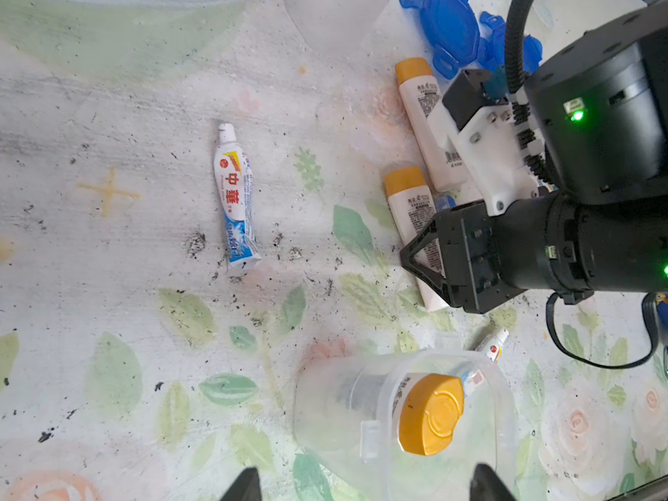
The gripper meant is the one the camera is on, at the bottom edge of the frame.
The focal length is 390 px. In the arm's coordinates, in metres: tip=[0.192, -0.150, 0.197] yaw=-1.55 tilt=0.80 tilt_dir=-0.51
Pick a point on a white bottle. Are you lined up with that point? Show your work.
White bottle: pixel (419, 89)
Spot straight below the gripper: (241, 403)
Error right in the image ≈ 0.142 m
Error up in the image ≈ 0.254 m
Image right, in the arm's axes = (cos(yaw), sin(yaw)) = (cos(-1.55), sin(-1.55)) = (0.021, -1.000)
Image up, in the arm's axes = (-sin(yaw), cos(yaw)) = (1.000, 0.021)
Move = error right * image right + error up * image up = 0.142 * (0.021, -1.000) + 0.254 * (1.000, 0.021) = (0.257, -0.137) m
Goal = tip + move = (0.192, -0.150) + (0.257, -0.137) = (0.449, -0.287) m
Length of the move = sqrt(0.257^2 + (-0.137)^2) = 0.291 m
Lined up (within 0.02 m)? 0.291 >= 0.02, so no
